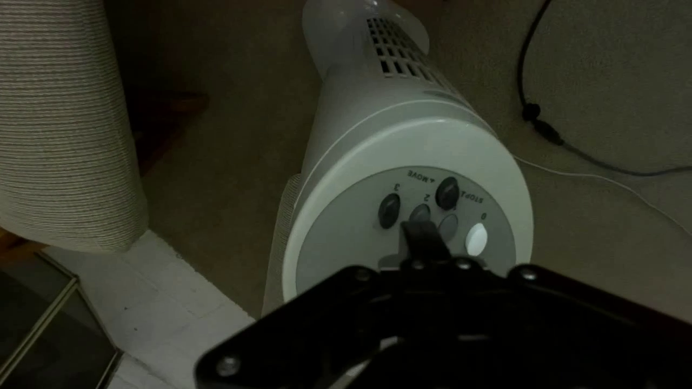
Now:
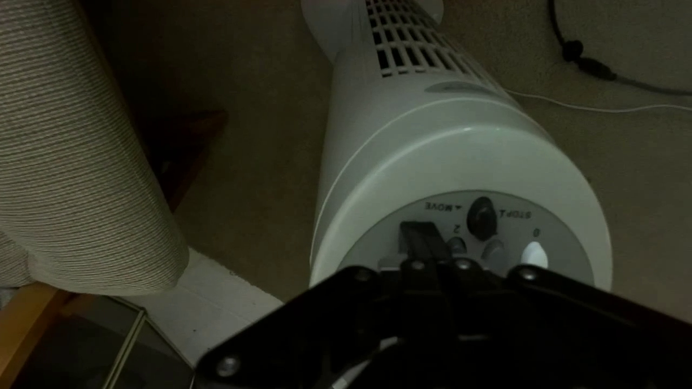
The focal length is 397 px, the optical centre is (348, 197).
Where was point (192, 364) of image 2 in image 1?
[115, 342]
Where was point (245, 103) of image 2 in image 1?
[229, 93]
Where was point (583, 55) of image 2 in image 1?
[539, 118]
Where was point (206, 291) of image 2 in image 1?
[148, 270]
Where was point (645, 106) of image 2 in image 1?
[584, 173]
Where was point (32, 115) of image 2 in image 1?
[32, 57]
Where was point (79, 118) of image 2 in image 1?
[77, 70]
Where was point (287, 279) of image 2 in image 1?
[233, 271]
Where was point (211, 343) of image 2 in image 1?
[140, 324]
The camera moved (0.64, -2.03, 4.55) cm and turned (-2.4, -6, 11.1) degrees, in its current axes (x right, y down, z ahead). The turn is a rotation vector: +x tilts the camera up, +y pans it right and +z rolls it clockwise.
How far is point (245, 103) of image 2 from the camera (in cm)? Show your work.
Same point in image 1: (229, 93)
Lens distortion: small
Without the rotation = (229, 93) rotated by (2.4, 6, -11.1) degrees = (253, 99)
Disparity in x = 253 − 245 = 8 px, too small to triangulate
Estimated depth ≈ 88.9 cm
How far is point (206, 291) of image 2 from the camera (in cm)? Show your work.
Same point in image 1: (148, 270)
Lens distortion: small
Without the rotation = (148, 270) rotated by (2.4, 6, -11.1) degrees = (214, 282)
Disparity in y = 282 − 291 = -9 px, too small to triangulate
Estimated depth ≈ 116.7 cm
